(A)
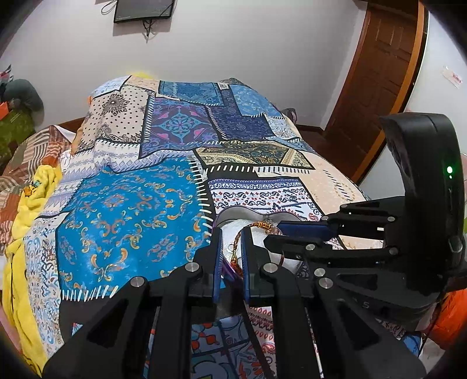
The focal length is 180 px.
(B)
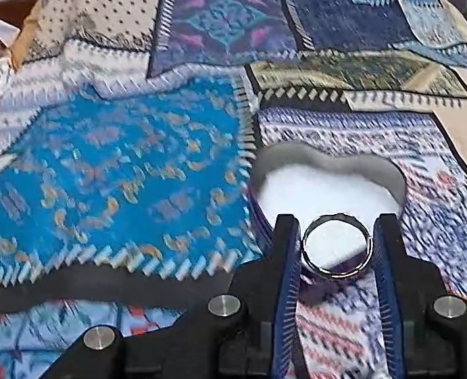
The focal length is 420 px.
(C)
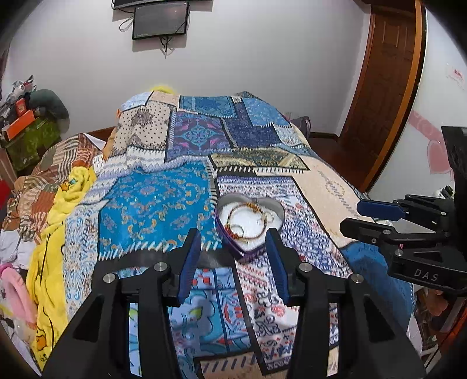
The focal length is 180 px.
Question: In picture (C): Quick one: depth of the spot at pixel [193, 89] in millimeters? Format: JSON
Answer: {"result_mm": 1286}

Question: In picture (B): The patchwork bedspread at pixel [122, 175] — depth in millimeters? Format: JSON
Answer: {"result_mm": 296}

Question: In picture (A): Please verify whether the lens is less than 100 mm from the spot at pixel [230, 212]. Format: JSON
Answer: {"result": false}

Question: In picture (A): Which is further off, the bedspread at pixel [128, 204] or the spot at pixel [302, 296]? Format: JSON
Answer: {"result": "bedspread at pixel [128, 204]"}

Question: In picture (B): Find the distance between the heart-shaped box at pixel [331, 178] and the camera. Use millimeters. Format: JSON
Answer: {"result_mm": 270}

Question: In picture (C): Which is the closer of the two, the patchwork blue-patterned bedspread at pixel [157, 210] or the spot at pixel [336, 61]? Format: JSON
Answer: {"result": "patchwork blue-patterned bedspread at pixel [157, 210]"}

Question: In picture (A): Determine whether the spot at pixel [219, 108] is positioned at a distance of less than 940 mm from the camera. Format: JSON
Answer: {"result": true}

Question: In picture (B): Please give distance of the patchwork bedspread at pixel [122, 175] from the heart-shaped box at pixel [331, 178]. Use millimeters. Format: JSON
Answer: {"result_mm": 149}

